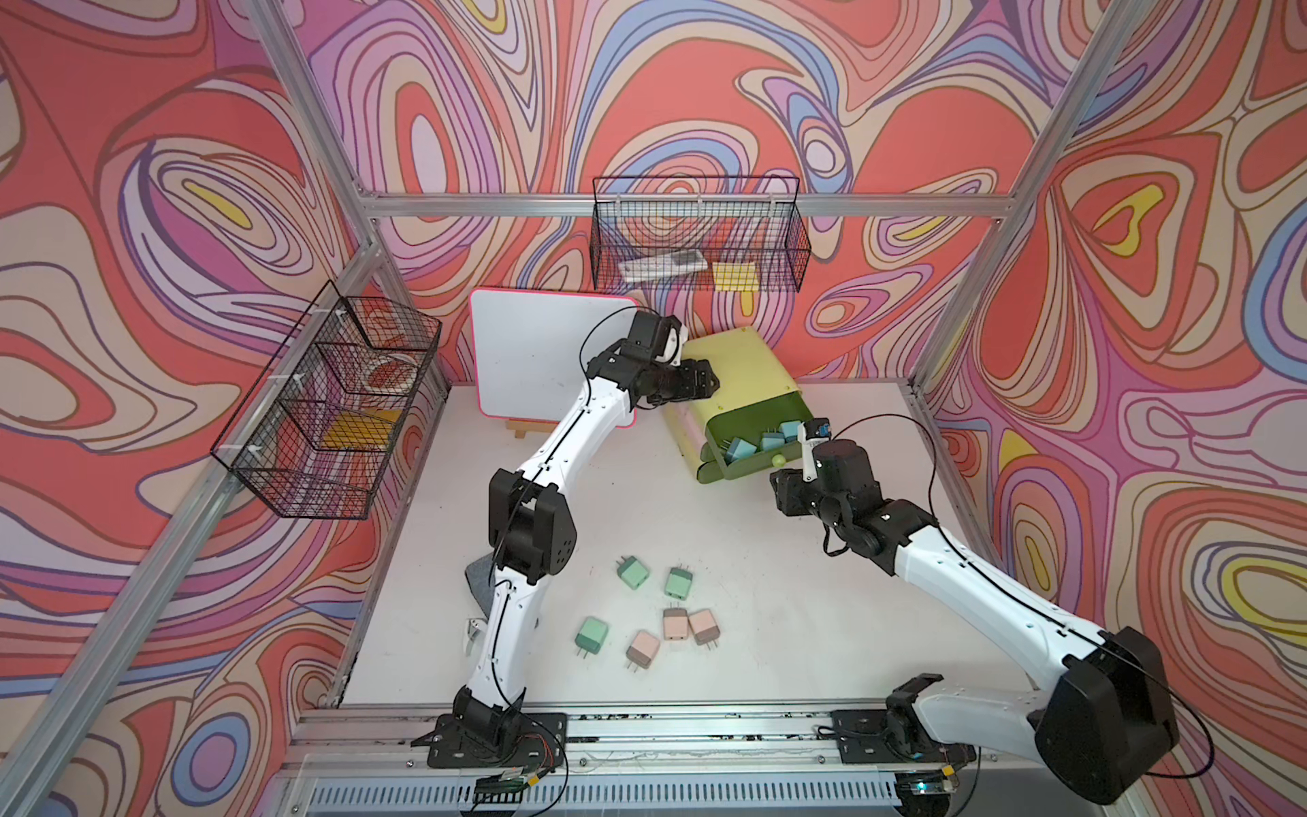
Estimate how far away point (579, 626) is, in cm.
85.2
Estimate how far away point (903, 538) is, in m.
0.560
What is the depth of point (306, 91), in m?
0.754
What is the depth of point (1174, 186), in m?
0.640
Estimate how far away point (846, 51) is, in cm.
76.1
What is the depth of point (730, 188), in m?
0.915
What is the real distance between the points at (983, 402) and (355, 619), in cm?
129.0
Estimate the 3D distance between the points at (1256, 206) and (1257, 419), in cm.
23.6
